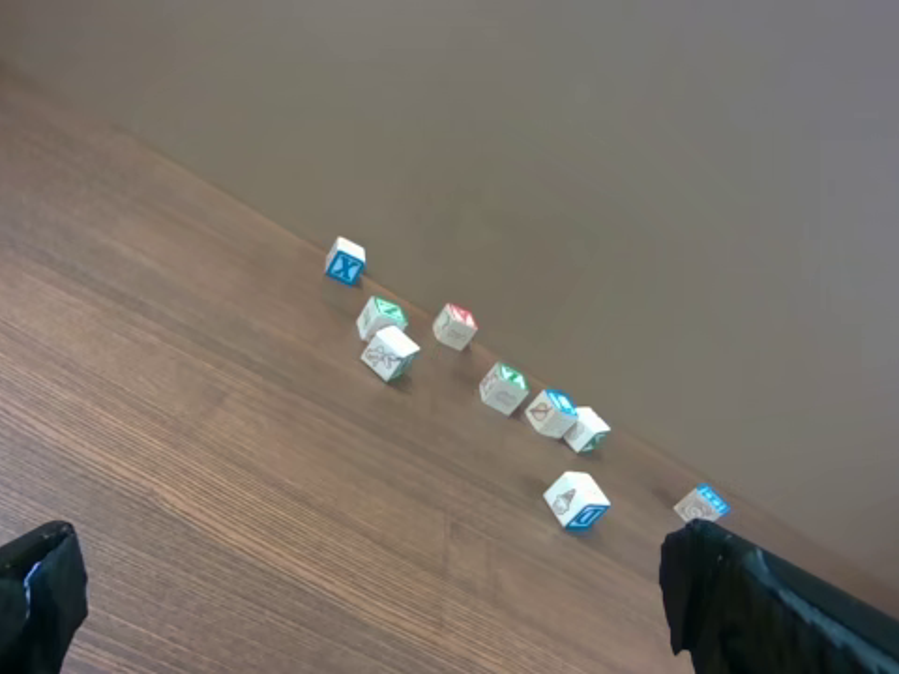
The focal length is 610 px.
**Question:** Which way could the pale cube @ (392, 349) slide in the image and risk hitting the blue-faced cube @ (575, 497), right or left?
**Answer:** Right.

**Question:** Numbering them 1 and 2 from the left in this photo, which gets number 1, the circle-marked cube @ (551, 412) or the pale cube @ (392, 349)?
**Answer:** The pale cube.

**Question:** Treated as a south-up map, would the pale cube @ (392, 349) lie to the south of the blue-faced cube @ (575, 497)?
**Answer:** Yes.

